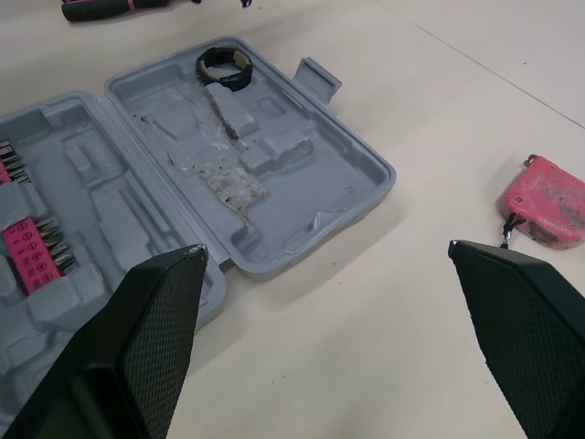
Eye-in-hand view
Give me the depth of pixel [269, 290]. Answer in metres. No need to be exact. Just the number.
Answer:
0.20
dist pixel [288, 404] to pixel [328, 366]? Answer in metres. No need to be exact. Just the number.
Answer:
0.03
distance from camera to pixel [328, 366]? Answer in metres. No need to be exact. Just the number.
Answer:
0.18
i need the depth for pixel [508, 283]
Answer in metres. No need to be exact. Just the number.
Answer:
0.07
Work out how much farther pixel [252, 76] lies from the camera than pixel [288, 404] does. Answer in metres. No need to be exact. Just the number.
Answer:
0.12
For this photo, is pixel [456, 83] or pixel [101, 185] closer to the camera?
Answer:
pixel [101, 185]
